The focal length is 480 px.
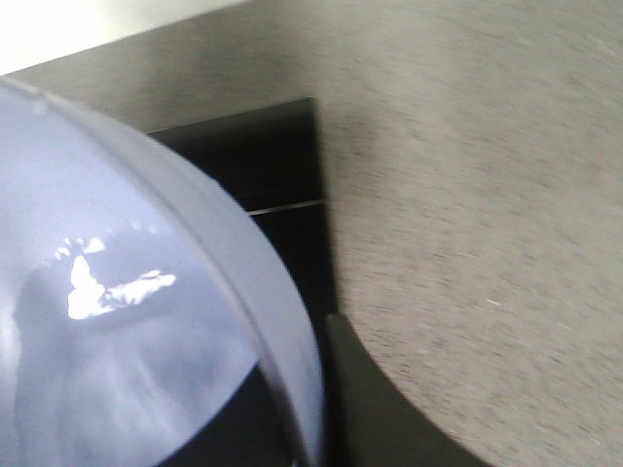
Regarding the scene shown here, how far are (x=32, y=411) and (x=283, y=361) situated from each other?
0.380 feet

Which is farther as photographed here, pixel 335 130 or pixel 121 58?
pixel 121 58

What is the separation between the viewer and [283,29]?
0.418 m

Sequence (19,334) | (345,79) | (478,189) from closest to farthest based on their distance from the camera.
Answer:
1. (19,334)
2. (478,189)
3. (345,79)

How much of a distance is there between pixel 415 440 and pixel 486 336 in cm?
26.1

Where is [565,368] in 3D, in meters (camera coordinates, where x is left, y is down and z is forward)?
(-0.151, 0.088, 0.291)

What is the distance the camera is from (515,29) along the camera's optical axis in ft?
1.169

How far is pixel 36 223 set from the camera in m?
0.145

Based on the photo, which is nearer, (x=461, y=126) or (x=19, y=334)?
(x=19, y=334)

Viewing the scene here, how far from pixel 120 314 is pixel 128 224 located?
3.2cm

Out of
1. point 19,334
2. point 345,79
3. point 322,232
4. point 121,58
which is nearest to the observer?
point 19,334

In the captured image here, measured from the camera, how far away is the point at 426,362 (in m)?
0.315

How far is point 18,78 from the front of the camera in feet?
1.636

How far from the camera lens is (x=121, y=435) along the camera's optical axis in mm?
155

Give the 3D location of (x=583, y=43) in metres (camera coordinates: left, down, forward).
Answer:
(-0.189, -0.127, 0.339)

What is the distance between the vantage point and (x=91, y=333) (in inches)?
6.19

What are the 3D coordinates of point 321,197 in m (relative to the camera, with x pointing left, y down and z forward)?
(-0.005, -0.020, 0.370)

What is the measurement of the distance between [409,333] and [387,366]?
0.027 meters

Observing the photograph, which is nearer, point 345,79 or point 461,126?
point 461,126

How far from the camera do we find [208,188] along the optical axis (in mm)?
100

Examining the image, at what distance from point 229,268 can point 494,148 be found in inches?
11.89

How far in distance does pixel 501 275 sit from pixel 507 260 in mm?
11

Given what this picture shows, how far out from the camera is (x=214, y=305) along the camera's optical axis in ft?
0.481
